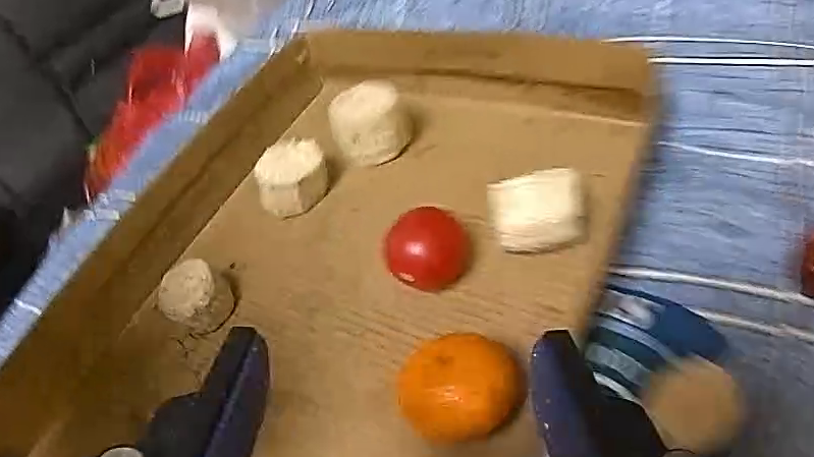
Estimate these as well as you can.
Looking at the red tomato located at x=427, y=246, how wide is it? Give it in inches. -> about 1.3 in
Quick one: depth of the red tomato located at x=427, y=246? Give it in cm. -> about 22.6 cm
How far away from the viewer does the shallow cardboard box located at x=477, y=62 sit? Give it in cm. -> about 29.8 cm
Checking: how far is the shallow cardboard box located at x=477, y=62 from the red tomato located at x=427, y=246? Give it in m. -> about 0.112 m
